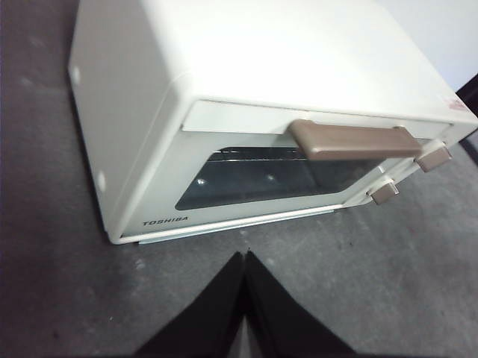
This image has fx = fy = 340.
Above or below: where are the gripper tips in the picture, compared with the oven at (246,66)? below
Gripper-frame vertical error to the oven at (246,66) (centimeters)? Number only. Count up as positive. 6.3
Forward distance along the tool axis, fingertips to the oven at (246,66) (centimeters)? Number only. 9.8
